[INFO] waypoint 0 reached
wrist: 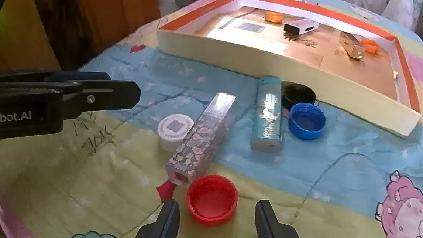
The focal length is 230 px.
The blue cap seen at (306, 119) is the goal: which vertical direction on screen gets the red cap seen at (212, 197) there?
up
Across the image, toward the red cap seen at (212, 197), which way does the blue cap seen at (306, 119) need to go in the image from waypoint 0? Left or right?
left
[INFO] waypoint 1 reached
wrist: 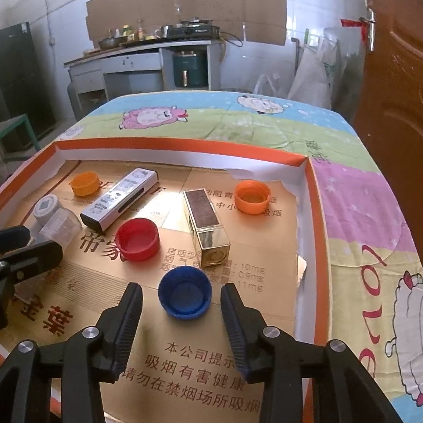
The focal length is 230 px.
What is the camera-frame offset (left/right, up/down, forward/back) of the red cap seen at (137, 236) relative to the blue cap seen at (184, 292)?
left 3.3 cm, up 3.3 cm and forward 2.9 cm
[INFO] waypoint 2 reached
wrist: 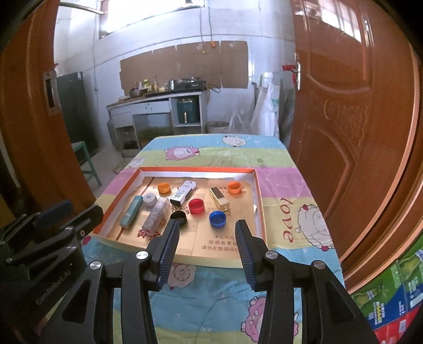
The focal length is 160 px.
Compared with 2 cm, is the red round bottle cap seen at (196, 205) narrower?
no
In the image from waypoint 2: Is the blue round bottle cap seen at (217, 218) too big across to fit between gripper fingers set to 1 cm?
yes
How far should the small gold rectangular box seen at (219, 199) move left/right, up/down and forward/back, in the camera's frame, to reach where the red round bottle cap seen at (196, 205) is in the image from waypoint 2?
left 4.4 cm, down 1.5 cm and forward 0.8 cm
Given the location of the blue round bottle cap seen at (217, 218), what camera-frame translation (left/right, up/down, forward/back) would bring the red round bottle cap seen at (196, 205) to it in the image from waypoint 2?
right 4.0 cm, down 1.9 cm and back 3.2 cm
